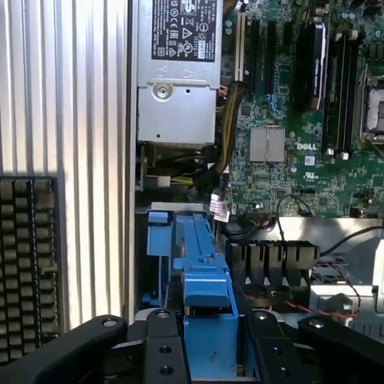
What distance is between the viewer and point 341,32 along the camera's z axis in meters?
0.40

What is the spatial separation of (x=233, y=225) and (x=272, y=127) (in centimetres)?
13.8

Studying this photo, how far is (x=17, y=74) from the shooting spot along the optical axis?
1.326ft

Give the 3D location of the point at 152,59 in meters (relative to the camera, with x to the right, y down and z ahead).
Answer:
(-0.031, -0.105, 0.249)

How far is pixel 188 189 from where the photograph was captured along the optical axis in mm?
367

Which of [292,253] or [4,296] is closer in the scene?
[292,253]

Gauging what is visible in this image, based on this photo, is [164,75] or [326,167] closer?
[164,75]

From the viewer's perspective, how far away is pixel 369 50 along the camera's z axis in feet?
1.34

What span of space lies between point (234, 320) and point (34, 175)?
38.6 cm

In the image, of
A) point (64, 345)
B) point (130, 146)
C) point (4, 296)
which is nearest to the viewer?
point (64, 345)

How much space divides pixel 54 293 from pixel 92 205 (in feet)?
0.41

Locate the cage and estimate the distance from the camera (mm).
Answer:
(161,240), 275 mm

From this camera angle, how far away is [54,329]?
1.334ft

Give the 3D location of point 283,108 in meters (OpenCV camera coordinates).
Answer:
(0.118, -0.108, 0.411)

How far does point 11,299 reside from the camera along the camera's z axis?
0.39 meters

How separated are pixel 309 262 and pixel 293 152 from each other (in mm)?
145

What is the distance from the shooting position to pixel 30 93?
40.8 centimetres

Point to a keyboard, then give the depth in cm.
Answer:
[5,271], 38.9 cm

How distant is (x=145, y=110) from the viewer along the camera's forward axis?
0.833 ft
